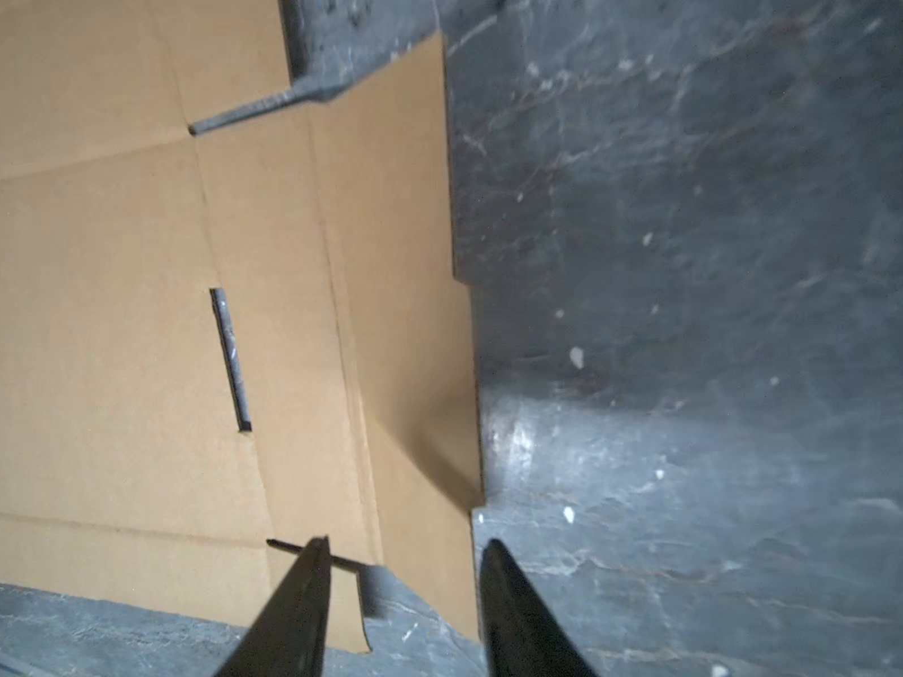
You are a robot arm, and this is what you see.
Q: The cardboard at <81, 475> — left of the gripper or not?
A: yes
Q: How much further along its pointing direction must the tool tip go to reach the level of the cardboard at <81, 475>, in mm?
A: Estimated 89 mm.
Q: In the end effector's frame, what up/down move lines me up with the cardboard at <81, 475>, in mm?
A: Go 62 mm down.
